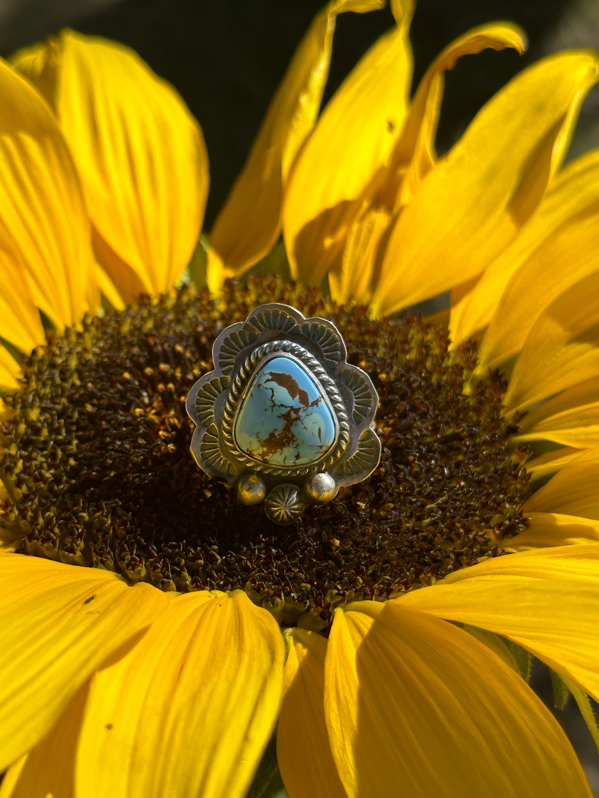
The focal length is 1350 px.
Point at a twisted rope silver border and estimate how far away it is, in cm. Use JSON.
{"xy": [240, 395], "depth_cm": 18.6}
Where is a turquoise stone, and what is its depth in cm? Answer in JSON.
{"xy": [284, 416], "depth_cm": 18.1}
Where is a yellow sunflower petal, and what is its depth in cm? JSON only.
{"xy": [133, 156], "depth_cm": 22.6}
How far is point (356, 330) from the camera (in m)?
0.214
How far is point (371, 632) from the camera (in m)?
0.162
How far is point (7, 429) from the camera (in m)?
0.198
